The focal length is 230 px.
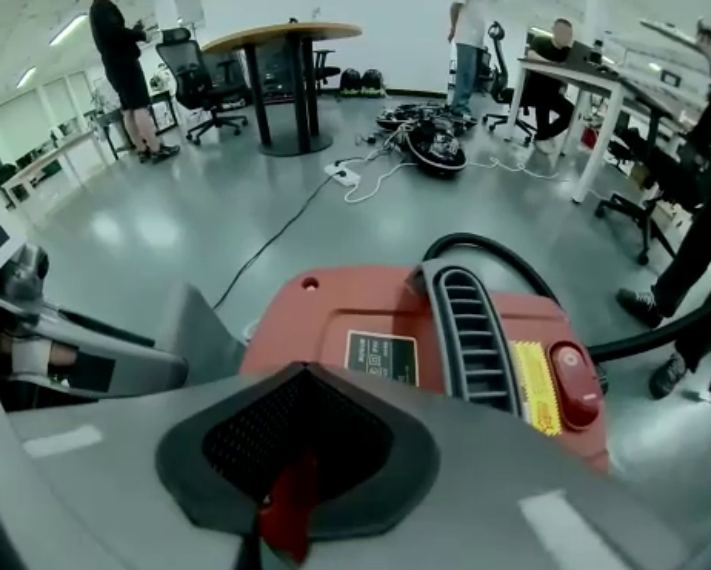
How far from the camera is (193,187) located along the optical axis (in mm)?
1037

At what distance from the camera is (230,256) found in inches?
28.57

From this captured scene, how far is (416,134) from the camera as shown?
3.789 ft

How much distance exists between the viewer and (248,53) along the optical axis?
0.90m

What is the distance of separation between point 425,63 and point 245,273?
4.04 meters

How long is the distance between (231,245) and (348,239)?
17.00 inches

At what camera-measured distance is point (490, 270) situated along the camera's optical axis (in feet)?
2.40

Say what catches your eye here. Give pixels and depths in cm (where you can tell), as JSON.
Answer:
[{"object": "black hose", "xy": [497, 248], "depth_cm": 74.2}, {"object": "round table", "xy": [282, 33]}]

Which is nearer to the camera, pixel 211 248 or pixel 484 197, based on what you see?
pixel 211 248

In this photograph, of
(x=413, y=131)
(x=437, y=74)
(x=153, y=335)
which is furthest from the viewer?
(x=437, y=74)

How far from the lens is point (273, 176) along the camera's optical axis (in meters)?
1.10

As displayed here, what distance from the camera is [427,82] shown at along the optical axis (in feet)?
9.22

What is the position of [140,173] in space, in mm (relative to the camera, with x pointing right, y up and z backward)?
(-1680, 851, -1212)

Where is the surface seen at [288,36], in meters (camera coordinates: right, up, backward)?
(-0.269, 1.218, -0.725)

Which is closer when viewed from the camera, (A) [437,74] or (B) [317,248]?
(B) [317,248]

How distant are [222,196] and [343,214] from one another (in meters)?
0.64

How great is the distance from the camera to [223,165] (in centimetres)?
120.6

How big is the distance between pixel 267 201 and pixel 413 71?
3572 millimetres
